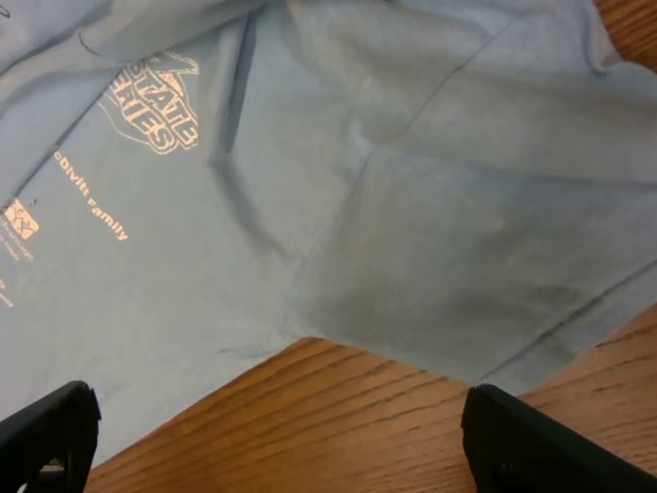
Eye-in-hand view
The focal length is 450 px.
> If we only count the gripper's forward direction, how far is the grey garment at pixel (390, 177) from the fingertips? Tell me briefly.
0.129 metres from the fingertips.
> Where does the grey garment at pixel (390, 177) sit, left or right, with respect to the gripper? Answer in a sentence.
For the grey garment at pixel (390, 177), it's right.
